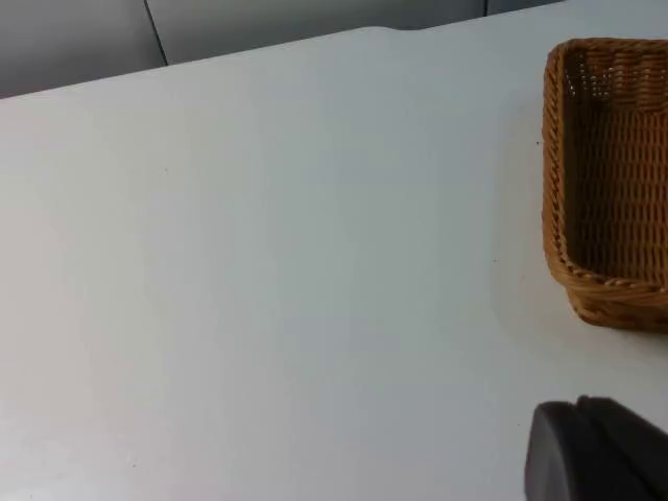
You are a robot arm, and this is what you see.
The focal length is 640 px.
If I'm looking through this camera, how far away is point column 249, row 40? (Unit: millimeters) 796 millimeters
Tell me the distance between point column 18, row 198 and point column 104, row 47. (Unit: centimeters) 25.0 centimeters
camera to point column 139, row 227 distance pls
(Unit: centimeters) 57.2 centimeters
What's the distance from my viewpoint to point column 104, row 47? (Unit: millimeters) 769 millimeters
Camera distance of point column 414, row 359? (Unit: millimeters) 455 millimeters
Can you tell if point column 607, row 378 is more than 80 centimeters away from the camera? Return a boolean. false
